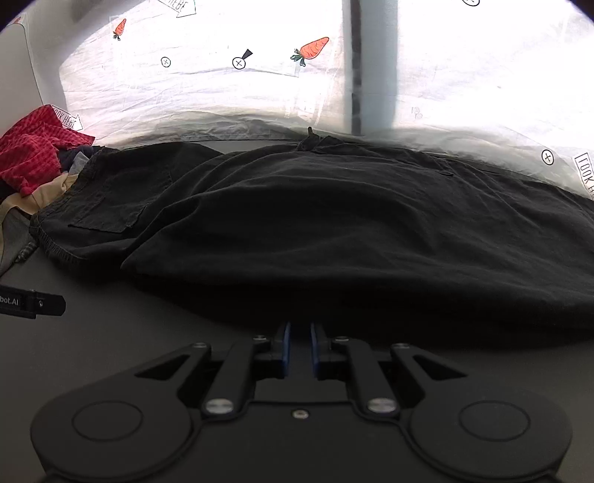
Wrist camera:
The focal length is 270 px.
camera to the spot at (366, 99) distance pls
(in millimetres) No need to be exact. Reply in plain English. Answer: From the look of it, the spot at (366, 99) is 371 mm from the camera.
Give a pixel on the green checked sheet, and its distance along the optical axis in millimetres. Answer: I can't answer that: there isn't a green checked sheet in the photo.
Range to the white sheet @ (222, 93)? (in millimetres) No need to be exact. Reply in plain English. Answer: The camera is separated from the white sheet @ (222, 93) by 449 mm.
